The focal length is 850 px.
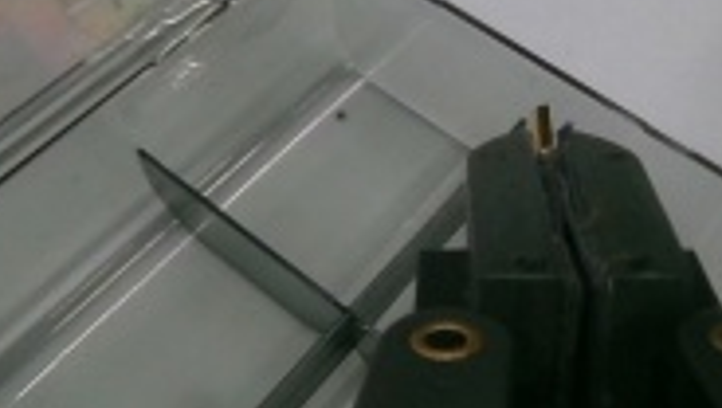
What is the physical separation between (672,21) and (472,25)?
0.089m

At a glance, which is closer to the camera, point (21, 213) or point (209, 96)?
point (21, 213)

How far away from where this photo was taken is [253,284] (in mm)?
195

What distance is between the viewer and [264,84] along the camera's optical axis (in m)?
0.208

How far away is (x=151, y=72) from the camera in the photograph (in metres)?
0.177

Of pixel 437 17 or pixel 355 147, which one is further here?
pixel 355 147

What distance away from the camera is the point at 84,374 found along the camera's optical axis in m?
0.187

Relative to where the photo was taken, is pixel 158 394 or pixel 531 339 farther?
pixel 158 394

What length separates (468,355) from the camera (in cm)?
7.1

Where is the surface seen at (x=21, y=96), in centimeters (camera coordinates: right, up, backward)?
(-6.6, 2.2, -17.6)

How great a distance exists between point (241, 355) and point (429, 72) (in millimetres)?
77

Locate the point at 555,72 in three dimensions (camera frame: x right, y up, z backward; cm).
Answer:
(3.9, 2.7, -16.8)

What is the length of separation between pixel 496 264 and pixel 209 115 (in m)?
0.130

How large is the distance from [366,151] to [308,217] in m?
0.023

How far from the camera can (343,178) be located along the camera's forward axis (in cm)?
20.9

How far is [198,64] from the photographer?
0.186 meters

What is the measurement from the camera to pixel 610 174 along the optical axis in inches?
3.85

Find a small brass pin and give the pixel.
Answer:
[539, 127]
